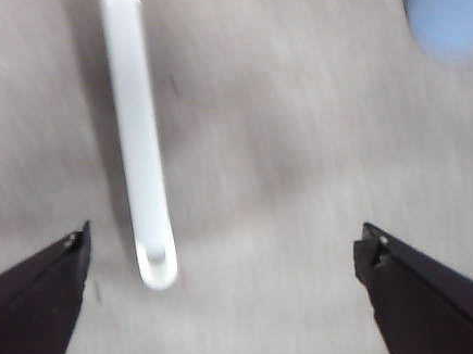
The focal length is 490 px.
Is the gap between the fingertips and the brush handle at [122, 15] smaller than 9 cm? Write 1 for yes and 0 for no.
0
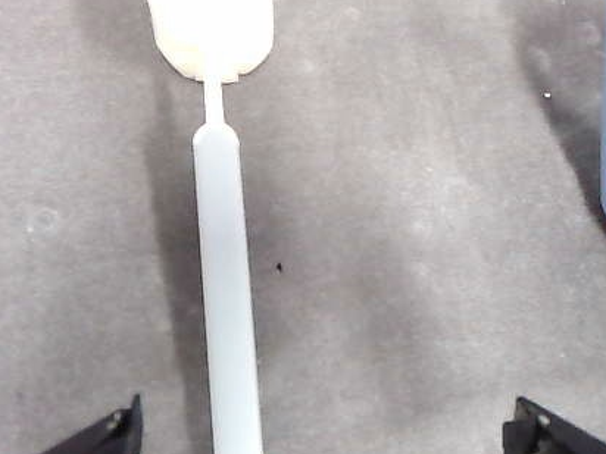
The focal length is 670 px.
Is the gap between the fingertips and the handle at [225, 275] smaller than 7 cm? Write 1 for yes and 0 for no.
0
